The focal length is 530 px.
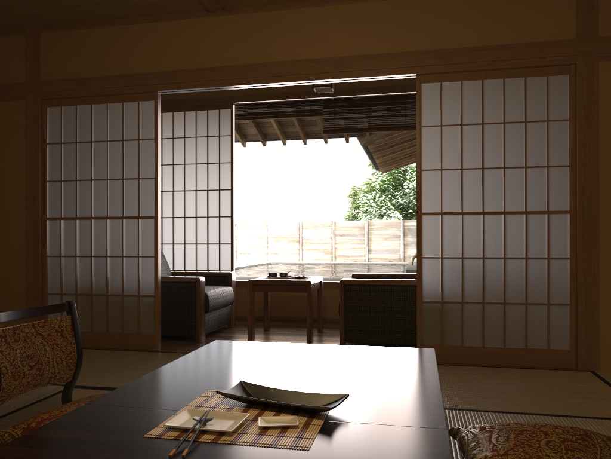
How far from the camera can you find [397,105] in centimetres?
530

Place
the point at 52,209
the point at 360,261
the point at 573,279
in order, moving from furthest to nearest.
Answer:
the point at 360,261 → the point at 52,209 → the point at 573,279

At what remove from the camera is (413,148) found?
878cm

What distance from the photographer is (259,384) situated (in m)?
1.70

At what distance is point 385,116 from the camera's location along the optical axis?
17.5ft

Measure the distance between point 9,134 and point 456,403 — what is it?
3857 mm

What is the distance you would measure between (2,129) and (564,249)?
20.4ft

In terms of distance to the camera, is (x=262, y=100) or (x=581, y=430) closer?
(x=581, y=430)

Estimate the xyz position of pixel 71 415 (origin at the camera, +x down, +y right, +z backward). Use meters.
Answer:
(0.46, -0.62, -1.40)

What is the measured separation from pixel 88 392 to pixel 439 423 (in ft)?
7.16

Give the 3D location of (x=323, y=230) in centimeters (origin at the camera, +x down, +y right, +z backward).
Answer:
(-21, 40, -1158)

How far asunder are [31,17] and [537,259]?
591 cm

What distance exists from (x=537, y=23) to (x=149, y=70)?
2.72 meters

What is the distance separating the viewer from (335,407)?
1462mm

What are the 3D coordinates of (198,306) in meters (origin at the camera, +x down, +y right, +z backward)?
(0.54, -0.86, -4.25)

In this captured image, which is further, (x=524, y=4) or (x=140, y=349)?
(x=140, y=349)

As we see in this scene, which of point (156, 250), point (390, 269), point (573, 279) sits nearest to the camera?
point (573, 279)

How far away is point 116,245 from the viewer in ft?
24.6

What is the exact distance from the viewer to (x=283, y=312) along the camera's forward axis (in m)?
5.48

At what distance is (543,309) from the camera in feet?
21.5

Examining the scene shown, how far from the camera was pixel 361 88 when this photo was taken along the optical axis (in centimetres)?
530

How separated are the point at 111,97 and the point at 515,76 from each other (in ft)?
9.60

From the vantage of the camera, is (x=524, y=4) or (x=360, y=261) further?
(x=360, y=261)
